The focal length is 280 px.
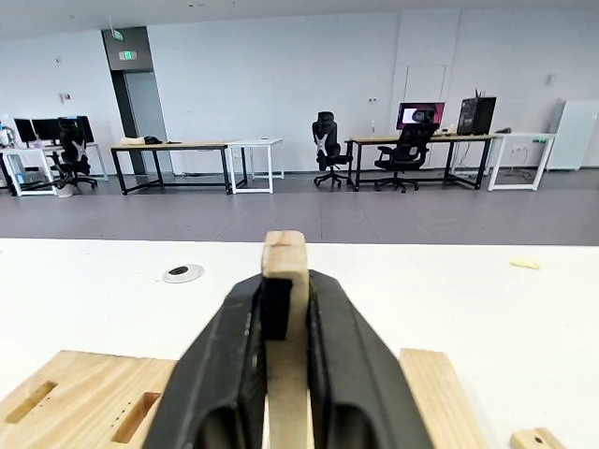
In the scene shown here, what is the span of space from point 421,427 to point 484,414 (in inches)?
8.30

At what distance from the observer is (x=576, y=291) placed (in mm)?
335

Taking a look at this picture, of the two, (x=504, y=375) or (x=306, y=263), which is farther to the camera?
(x=504, y=375)

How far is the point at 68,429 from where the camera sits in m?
0.162

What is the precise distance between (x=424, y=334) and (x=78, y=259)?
50.6 cm

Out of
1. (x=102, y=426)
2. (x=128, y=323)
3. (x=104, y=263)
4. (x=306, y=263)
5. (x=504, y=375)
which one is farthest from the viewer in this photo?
(x=104, y=263)

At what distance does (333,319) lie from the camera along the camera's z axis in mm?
68

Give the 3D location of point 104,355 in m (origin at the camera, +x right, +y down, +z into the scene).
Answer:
(-0.144, 0.080, 0.216)

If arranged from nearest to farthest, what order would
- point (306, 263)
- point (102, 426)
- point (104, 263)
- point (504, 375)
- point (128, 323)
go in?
point (306, 263) → point (102, 426) → point (504, 375) → point (128, 323) → point (104, 263)

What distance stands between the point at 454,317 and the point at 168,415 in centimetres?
32.0

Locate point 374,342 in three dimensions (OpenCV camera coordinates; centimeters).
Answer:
(1.8, 2.1, 6.4)

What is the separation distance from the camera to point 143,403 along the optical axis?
185mm

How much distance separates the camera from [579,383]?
22.6 cm

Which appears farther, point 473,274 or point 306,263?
point 473,274

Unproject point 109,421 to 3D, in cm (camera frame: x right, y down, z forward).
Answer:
(-10.9, 10.2, 16.8)

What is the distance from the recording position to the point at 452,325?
0.293m

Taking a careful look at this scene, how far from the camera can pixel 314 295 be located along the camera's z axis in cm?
7.7

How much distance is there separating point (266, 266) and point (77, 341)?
1.005 feet

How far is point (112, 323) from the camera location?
30.7cm

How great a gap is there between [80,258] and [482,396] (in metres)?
0.550

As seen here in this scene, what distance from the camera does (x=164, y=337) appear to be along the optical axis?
0.932 ft

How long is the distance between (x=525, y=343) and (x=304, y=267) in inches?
11.85

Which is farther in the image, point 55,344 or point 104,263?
point 104,263
